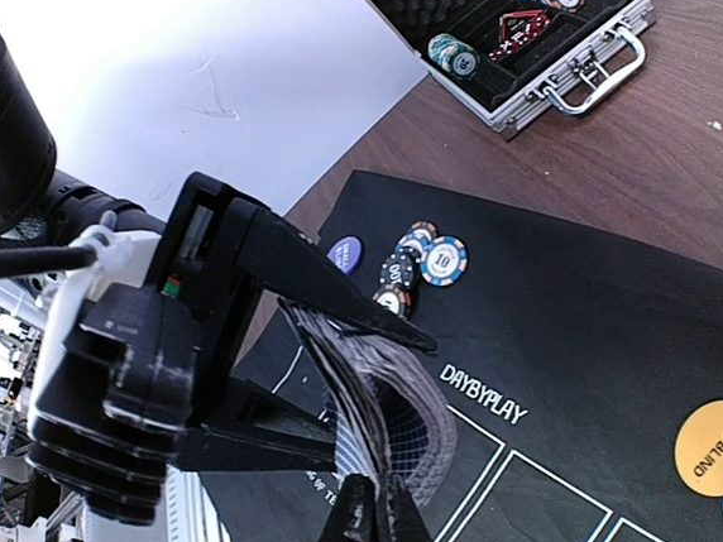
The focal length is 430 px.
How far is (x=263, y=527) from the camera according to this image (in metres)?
0.32

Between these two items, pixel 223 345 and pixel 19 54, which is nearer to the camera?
pixel 223 345

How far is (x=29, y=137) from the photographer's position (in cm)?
10.7

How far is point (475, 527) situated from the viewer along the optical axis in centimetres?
21.6

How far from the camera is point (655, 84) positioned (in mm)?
268

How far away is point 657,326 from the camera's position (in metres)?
0.20

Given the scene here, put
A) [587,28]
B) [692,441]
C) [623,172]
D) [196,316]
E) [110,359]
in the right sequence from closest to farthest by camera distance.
[110,359] → [196,316] → [692,441] → [623,172] → [587,28]

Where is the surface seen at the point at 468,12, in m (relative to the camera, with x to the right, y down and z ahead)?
(0.130, -0.315, 0.445)

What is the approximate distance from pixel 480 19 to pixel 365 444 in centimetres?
50.7

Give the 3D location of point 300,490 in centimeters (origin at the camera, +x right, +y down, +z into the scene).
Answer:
(-5.1, 18.1, 31.9)

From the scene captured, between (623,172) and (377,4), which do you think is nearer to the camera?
(623,172)

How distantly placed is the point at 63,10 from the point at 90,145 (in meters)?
0.20

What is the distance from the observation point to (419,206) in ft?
1.25

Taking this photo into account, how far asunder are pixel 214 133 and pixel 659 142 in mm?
533

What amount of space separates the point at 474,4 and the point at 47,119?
0.60 metres

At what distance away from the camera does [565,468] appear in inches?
7.88

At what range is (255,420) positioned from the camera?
0.517 ft

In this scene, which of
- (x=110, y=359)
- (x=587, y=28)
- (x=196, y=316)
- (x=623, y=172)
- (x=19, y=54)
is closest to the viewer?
(x=110, y=359)

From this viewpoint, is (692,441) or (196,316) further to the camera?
(692,441)

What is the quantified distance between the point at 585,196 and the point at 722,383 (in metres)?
0.16

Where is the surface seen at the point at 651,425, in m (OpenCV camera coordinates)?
(0.151, 0.081, 0.178)

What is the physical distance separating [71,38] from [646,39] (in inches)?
25.86

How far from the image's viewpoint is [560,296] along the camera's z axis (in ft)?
0.83
